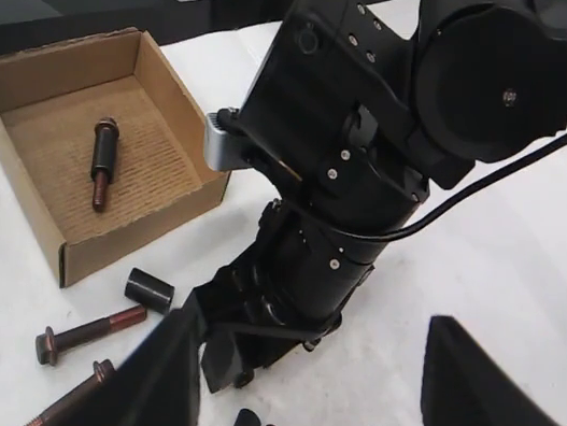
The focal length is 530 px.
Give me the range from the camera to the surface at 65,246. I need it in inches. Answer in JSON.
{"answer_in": 12.7}
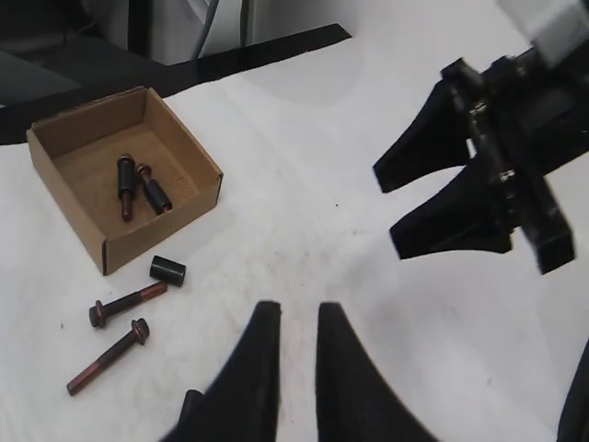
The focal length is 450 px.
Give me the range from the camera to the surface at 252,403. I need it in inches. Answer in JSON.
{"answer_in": 3.1}
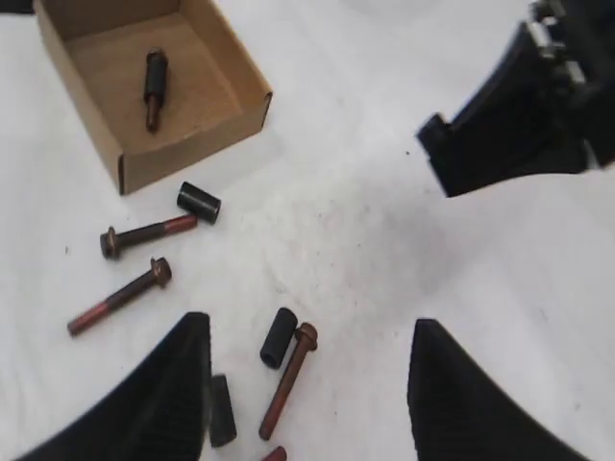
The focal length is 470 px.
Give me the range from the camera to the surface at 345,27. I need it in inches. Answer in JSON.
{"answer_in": 21.0}
